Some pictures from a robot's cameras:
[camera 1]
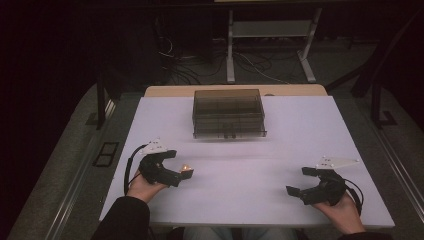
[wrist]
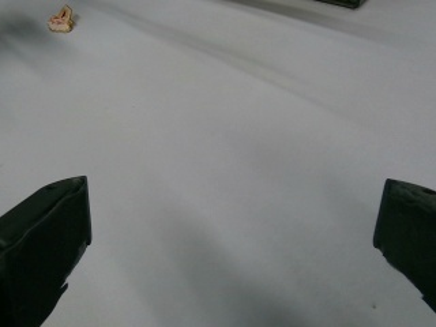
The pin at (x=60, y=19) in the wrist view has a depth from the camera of 30.4 cm.
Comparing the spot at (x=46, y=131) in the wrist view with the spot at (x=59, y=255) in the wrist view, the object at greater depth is the spot at (x=46, y=131) in the wrist view.
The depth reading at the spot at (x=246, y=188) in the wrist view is 16.1 cm.
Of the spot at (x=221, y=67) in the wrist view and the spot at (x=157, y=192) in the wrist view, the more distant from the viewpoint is the spot at (x=221, y=67) in the wrist view.
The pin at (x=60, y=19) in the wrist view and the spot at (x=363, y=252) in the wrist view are 34.6 cm apart.
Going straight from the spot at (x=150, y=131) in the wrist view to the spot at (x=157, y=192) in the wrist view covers 4.9 cm.
